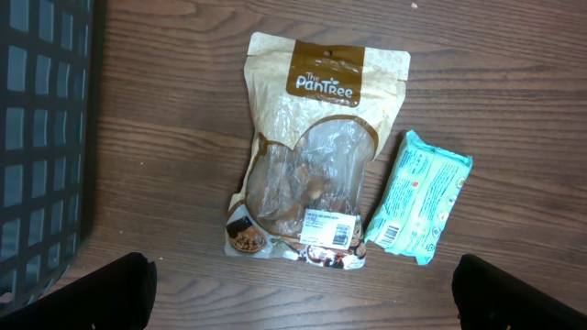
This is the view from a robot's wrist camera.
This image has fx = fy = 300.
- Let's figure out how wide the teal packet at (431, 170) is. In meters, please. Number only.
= 0.071
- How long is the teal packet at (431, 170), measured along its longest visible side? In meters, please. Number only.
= 0.117
